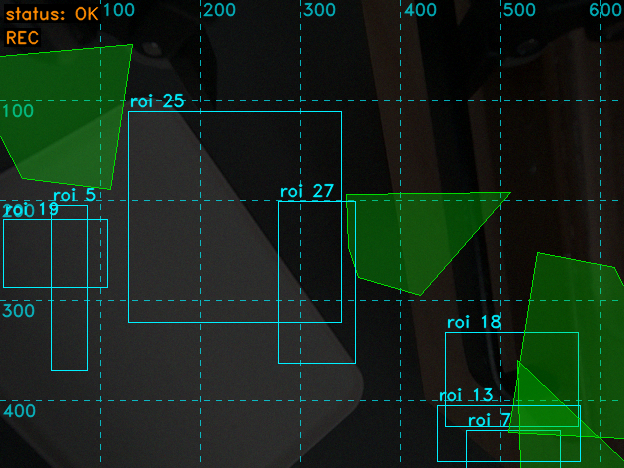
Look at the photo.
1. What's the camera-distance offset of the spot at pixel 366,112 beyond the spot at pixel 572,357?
by 27.4 centimeters
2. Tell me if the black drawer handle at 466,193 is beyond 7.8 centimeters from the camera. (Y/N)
Y
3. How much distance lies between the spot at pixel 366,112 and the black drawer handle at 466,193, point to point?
Around 31.4 centimeters.
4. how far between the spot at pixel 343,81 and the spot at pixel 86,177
Roughly 27.4 centimeters.
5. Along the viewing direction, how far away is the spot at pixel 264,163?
That's 38.5 centimeters.
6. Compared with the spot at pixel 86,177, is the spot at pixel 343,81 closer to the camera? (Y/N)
N
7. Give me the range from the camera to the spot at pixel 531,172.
That's 14.4 centimeters.
